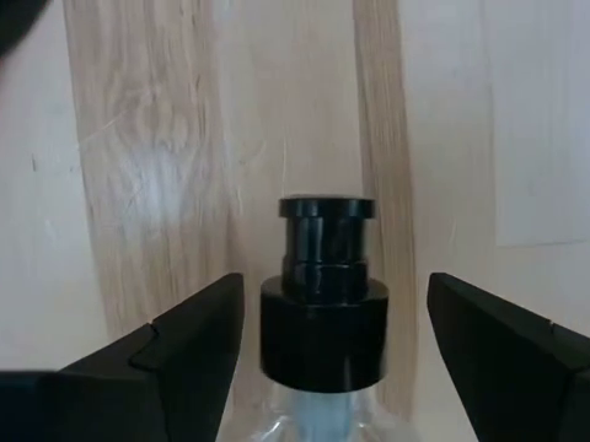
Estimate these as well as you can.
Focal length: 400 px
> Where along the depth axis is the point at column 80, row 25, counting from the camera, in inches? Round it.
5
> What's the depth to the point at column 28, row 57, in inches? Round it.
5
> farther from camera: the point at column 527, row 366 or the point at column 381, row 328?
point at column 381, row 328
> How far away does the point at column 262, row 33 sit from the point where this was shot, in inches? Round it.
5
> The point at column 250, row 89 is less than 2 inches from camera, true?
No
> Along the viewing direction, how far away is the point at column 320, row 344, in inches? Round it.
4
